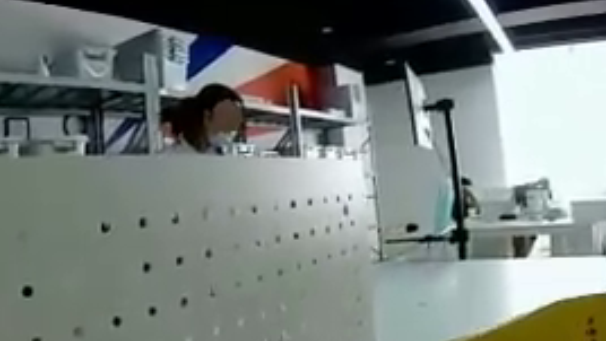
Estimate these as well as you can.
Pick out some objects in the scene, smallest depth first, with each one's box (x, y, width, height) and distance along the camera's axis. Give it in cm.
1. white storage bin: [52, 45, 63, 34]; 248.5 cm
2. white storage bin: [115, 29, 77, 61]; 292.9 cm
3. metal shelf rack: [163, 86, 194, 68]; 357.5 cm

